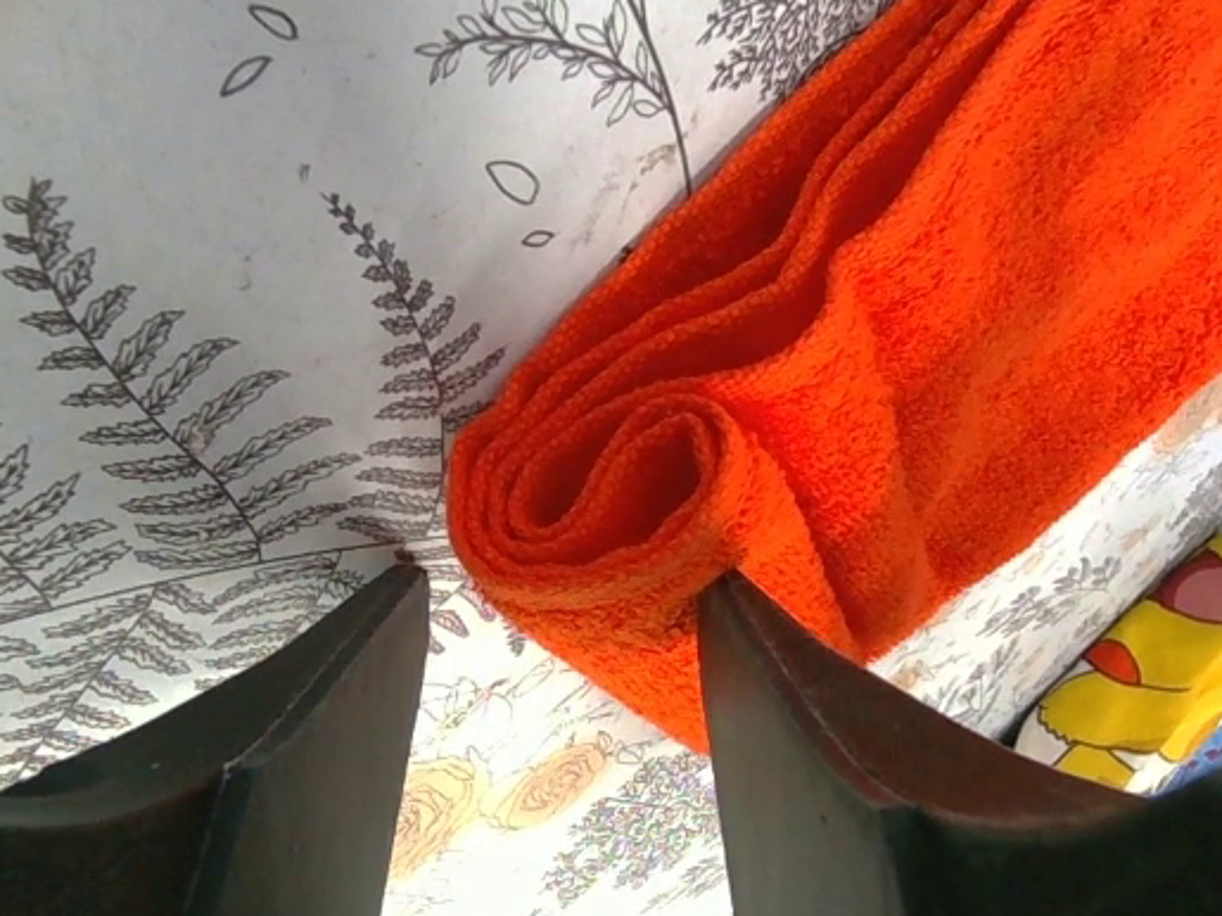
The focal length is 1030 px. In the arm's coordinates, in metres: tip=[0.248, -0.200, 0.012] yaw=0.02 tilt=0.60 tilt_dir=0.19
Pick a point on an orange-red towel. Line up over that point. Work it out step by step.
Orange-red towel: at (1194, 53)
Going straight down, the gripper lands at: (556, 583)
Gap right in the image ~ 0.118 m
Gap up in the image ~ 0.052 m
Image right, in the arm's axes = (cos(yaw), sin(yaw)) = (cos(0.02), sin(0.02)) = (1.000, 0.020)
Image up, in the arm's axes = (-sin(yaw), cos(yaw)) = (-0.020, 1.000)
Move = gap right * image right + gap up * image up = 0.118 * (1.000, 0.020) + 0.052 * (-0.020, 1.000) = (0.117, 0.054) m
Goal = tip + move = (0.248, -0.200) + (0.117, 0.054) = (0.365, -0.146) m
Distance to move = sqrt(0.117**2 + 0.054**2) = 0.129 m
Lined up already (within 0.02 m)? 0.129 >= 0.02, so no
